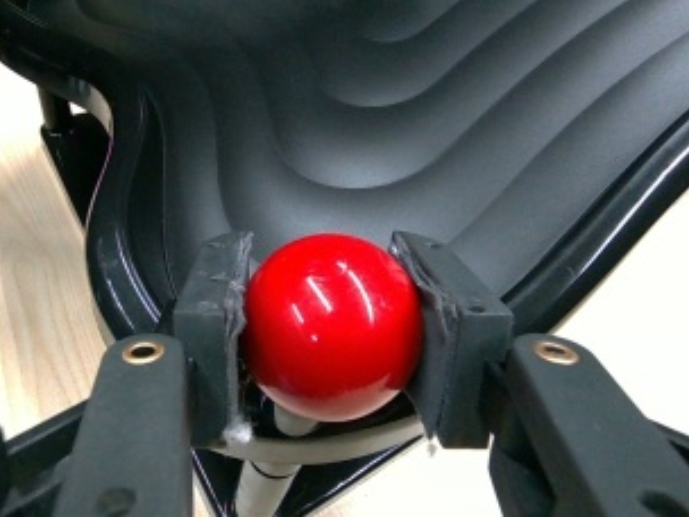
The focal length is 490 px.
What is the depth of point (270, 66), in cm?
19.2
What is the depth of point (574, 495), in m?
0.049
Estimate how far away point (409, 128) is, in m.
0.168
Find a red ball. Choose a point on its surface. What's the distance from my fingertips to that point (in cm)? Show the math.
Where the fingertips would meet: at (314, 273), depth ≈ 11.2 cm
Red ball: at (334, 318), depth ≈ 7.6 cm
Forward = object depth − fingertip depth = 7.6 − 11.2 = -3.6 cm
Right of the fingertips ≈ 0.0 cm
Down from the fingertips ≈ 0.5 cm
Total distance = √(forward² + right² + down²) = √((-3.6)² + 0.0² + 0.5²) = 3.6 cm
